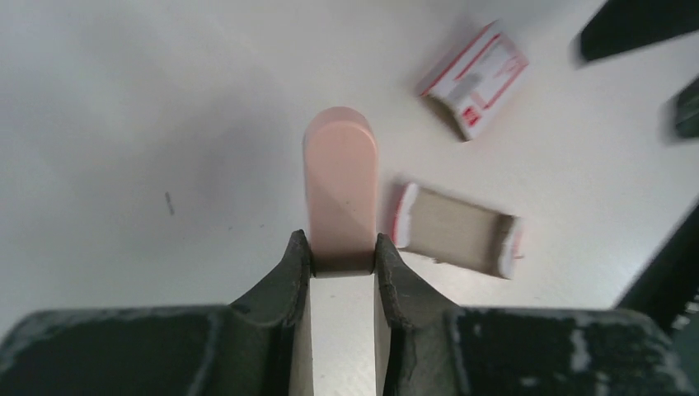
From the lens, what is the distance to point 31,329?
1.34 inches

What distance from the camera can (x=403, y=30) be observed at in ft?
0.720

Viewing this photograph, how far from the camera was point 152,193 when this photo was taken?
0.187 metres

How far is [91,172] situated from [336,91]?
13.8 centimetres

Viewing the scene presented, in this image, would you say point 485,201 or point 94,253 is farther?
point 485,201

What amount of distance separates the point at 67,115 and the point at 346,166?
0.556 ft

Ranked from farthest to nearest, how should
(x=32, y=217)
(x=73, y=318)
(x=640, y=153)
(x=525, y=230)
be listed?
(x=640, y=153) → (x=525, y=230) → (x=32, y=217) → (x=73, y=318)

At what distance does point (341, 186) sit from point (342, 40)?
138 millimetres

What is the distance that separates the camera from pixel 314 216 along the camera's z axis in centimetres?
11.2

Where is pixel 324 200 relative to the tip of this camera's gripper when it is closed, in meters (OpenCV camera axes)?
(-0.007, -0.018, -0.039)

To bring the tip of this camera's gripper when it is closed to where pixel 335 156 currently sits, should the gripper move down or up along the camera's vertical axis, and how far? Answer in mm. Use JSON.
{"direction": "up", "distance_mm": 30}

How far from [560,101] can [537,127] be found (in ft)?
0.087

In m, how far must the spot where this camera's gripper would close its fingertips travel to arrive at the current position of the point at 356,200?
0.042

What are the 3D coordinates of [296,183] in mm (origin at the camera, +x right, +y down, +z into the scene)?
(-32, -10, 200)

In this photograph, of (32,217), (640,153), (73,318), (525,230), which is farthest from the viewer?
(640,153)

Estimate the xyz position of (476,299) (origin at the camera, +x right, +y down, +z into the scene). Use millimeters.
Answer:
(74, 59, 212)

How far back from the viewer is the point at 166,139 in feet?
0.625

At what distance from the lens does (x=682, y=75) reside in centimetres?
25.3

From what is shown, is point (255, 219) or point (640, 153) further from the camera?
point (640, 153)

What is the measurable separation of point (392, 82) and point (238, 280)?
14.5 centimetres

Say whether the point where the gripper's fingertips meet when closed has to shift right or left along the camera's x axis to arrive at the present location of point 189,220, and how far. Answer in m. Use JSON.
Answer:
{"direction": "left", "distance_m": 0.084}

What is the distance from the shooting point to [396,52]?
0.714ft

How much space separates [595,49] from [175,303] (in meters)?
0.239

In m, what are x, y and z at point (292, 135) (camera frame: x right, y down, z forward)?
(-0.034, -0.037, 0.202)

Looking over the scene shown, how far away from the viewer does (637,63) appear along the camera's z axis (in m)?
0.248

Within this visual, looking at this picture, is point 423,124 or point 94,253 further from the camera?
point 423,124

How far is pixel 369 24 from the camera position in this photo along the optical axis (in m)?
0.216
